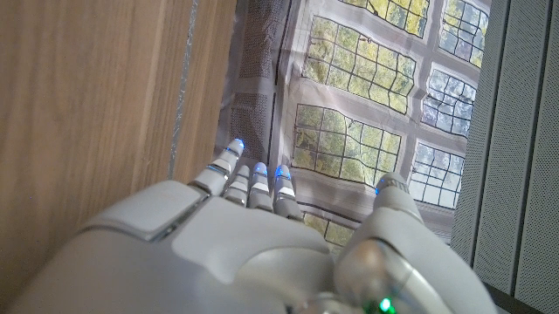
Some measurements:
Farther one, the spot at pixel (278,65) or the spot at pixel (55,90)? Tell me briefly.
Farther: the spot at pixel (278,65)
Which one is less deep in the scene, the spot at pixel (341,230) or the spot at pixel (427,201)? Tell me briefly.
Going with the spot at pixel (341,230).
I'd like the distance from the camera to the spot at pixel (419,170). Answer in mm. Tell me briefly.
Somewhere near 609 millimetres.
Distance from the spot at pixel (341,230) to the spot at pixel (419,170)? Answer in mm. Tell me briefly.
Around 320 millimetres, point to point.
